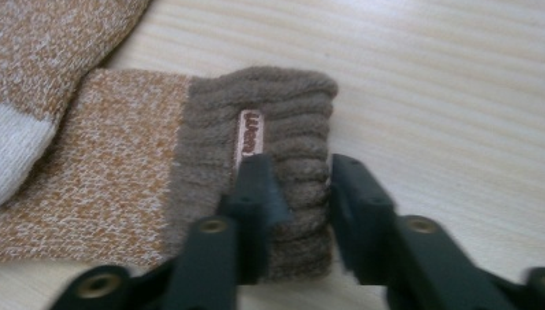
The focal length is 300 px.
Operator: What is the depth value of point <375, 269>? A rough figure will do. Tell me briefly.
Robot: Around 8 cm.
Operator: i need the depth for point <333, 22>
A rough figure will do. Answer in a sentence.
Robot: I'd say 16 cm.
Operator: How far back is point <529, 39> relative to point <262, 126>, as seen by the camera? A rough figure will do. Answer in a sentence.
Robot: That's about 2 cm.
